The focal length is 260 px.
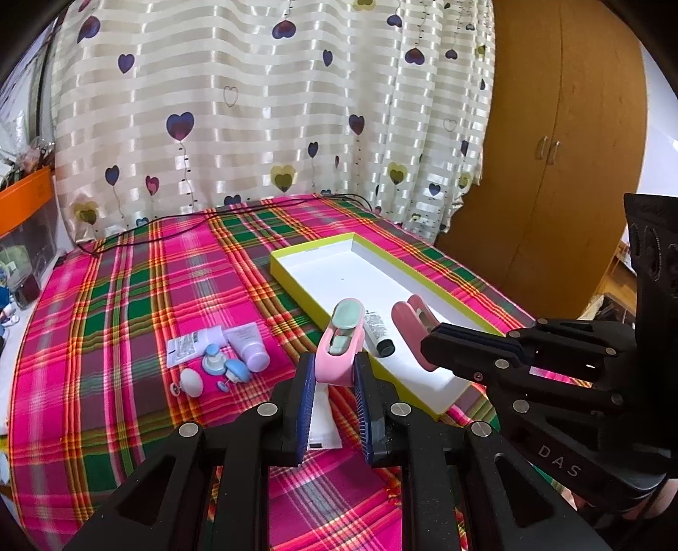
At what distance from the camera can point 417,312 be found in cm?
16.6

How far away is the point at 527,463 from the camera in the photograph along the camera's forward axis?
0.05 metres

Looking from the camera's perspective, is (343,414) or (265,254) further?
(265,254)

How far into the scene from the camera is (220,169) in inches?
20.39

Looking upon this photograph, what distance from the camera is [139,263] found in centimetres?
34.2

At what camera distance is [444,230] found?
1054 mm

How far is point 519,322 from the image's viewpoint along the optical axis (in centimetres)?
33.8

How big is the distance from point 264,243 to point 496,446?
1.410 ft

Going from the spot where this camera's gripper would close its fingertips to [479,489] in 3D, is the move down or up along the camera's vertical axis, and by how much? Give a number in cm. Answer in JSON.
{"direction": "down", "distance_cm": 1.8}

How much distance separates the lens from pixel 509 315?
1.136 feet

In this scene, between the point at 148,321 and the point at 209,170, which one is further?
the point at 209,170

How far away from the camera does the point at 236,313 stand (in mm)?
290

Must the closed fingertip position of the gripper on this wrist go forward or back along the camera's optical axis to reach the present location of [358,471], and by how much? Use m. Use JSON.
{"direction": "forward", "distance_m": 0.037}

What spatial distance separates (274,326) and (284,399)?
20.1 centimetres

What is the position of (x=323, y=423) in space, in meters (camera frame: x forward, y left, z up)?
(0.196, 0.011, -0.108)

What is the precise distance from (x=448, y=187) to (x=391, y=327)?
83.5cm

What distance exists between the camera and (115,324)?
0.783ft

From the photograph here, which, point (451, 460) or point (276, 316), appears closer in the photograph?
point (451, 460)

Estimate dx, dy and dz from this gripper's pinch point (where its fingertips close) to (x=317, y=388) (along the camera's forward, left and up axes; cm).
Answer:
(9.0, 1.8, -5.2)

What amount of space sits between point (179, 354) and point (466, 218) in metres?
1.16

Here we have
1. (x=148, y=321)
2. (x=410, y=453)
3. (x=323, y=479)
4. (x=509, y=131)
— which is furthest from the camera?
(x=509, y=131)

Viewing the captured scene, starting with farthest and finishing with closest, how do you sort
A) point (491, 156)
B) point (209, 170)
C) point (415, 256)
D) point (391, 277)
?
point (491, 156) > point (209, 170) > point (415, 256) > point (391, 277)

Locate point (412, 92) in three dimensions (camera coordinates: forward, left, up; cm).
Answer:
(62.4, -23.4, 62.5)

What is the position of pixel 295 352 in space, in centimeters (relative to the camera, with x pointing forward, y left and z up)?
(25.7, 4.2, -6.1)

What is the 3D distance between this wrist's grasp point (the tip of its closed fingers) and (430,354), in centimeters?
5.4

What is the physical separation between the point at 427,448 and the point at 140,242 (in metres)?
0.55

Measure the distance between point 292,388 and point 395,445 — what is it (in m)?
0.04
